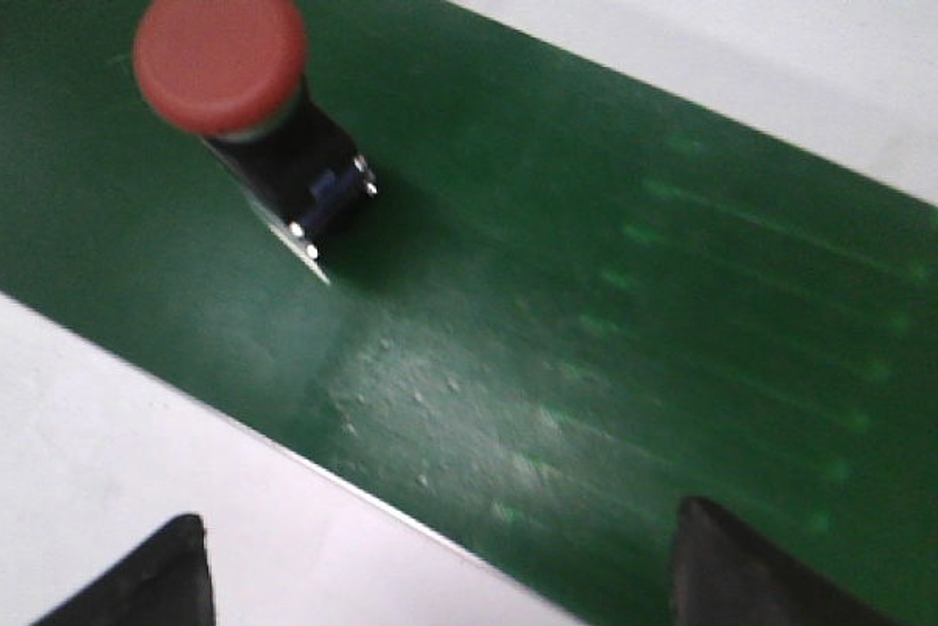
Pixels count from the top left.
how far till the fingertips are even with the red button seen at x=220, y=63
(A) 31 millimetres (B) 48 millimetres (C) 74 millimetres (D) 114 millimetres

(C) 74 millimetres

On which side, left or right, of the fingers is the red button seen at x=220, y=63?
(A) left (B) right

(A) left

